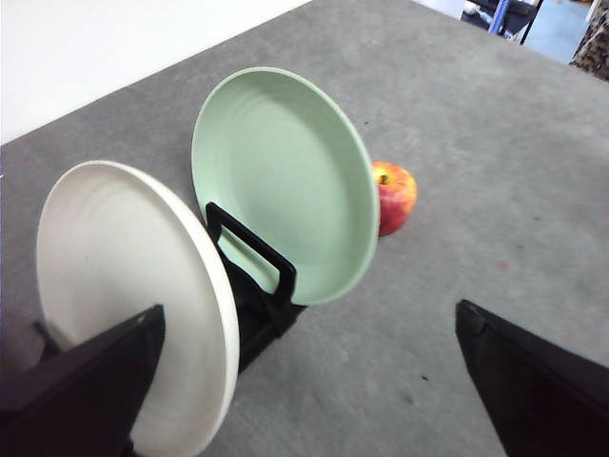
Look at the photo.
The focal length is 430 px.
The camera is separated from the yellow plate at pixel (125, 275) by 32.0 cm.
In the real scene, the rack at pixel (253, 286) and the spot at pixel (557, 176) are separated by 41.6 cm, point to point.
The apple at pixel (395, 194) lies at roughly 43.6 cm from the camera.
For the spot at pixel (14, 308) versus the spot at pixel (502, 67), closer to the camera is the spot at pixel (14, 308).
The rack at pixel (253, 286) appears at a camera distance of 39.7 cm.
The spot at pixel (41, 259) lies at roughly 33.1 cm from the camera.
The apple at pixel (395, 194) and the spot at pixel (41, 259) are 31.4 cm apart.
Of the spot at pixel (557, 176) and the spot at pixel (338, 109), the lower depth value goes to the spot at pixel (338, 109).
